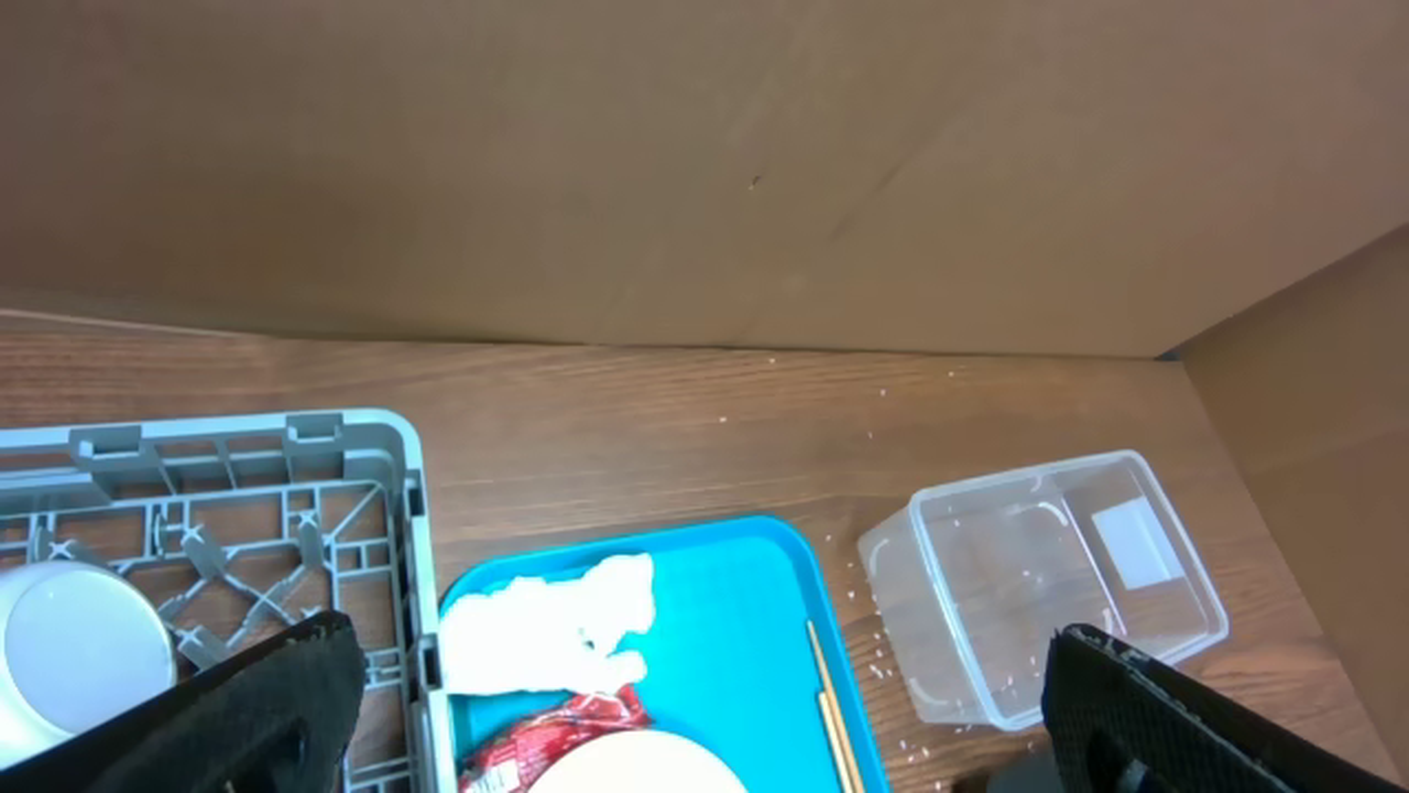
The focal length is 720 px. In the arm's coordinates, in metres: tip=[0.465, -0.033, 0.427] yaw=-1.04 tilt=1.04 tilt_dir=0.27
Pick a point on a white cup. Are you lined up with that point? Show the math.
White cup: at (84, 639)
Going straight down, the gripper lands at: (431, 767)
Offset right in the picture ≈ -0.162 m
Offset up in the picture ≈ 0.046 m
Picture right, in the arm's axes = (cos(yaw), sin(yaw)) = (cos(-1.04), sin(-1.04)) = (0.506, -0.862)
Picture up, in the arm's axes = (-sin(yaw), cos(yaw)) = (0.862, 0.506)
Move = offset right * picture right + offset up * picture up = -0.162 * (0.506, -0.862) + 0.046 * (0.862, 0.506) = (-0.042, 0.163) m
Target = tip + move = (0.465, -0.033) + (-0.042, 0.163) = (0.423, 0.130) m
Distance to move = sqrt((-0.042)^2 + 0.163^2) = 0.168 m
Lined up (within 0.02 m)? 0.168 >= 0.02, so no
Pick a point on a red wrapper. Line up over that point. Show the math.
Red wrapper: at (536, 734)
Going straight down, the gripper lands at: (431, 767)
Offset right in the picture ≈ 0.066 m
Offset up in the picture ≈ 0.024 m
Picture right, in the arm's axes = (cos(yaw), sin(yaw)) = (cos(-1.04), sin(-1.04)) = (0.506, -0.862)
Picture up, in the arm's axes = (-sin(yaw), cos(yaw)) = (0.862, 0.506)
Move = offset right * picture right + offset up * picture up = 0.066 * (0.506, -0.862) + 0.024 * (0.862, 0.506) = (0.054, -0.045) m
Target = tip + move = (0.465, -0.033) + (0.054, -0.045) = (0.519, -0.078) m
Distance to move = sqrt(0.054^2 + (-0.045)^2) = 0.070 m
Lined up already (within 0.02 m)? 0.070 >= 0.02, so no
